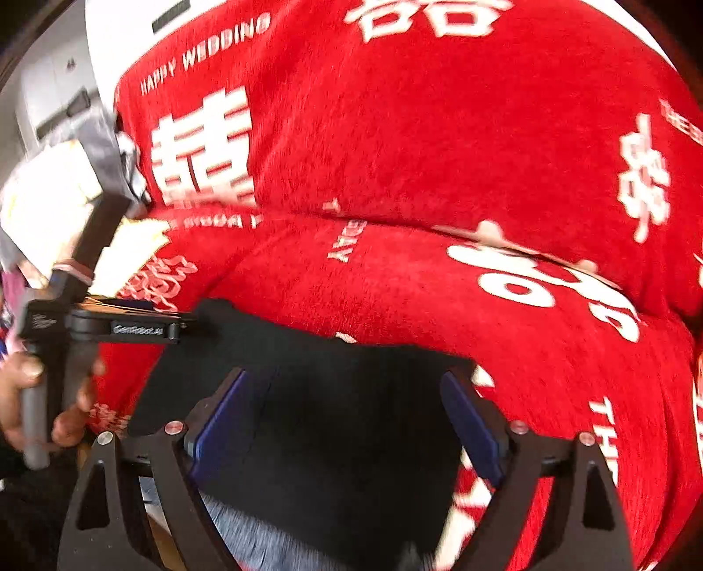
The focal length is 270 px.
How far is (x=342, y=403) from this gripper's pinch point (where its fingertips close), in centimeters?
5.6

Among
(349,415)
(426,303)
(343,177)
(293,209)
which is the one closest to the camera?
(349,415)

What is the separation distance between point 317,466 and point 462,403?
10.8cm

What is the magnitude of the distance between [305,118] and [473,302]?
0.368m

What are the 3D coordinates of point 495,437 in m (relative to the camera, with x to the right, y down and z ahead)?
(0.046, 0.042, 0.066)

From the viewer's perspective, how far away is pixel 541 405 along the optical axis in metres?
0.203

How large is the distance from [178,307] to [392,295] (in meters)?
0.320

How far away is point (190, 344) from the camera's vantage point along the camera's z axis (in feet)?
0.687

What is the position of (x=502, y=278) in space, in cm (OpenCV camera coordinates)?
(22.3, -2.9, 33.7)

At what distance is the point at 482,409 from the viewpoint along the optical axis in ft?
0.262

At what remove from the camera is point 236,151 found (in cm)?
44.0

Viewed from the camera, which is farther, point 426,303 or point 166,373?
point 426,303

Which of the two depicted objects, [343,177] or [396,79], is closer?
[396,79]

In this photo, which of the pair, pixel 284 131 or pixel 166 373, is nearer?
pixel 166 373

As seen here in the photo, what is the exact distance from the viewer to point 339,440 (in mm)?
158

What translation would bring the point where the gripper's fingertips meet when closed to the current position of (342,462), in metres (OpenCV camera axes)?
(-0.003, 0.066, 0.019)

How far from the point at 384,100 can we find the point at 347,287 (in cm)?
26.3

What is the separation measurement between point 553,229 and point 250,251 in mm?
488

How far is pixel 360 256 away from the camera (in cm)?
38.6

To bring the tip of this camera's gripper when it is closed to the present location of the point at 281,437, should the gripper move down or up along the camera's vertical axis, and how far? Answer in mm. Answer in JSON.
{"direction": "down", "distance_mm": 56}

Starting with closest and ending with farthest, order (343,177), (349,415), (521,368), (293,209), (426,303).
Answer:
1. (349,415)
2. (521,368)
3. (426,303)
4. (343,177)
5. (293,209)

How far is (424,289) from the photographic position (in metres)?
0.329

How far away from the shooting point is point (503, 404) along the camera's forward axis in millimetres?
212

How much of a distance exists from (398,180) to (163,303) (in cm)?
40.7

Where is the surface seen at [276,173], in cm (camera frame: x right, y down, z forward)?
(-12.3, -22.3, 43.4)

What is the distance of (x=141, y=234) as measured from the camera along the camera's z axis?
1.554ft

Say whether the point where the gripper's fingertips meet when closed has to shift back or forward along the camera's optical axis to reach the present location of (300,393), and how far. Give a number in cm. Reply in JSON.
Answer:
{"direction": "forward", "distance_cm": 5.1}
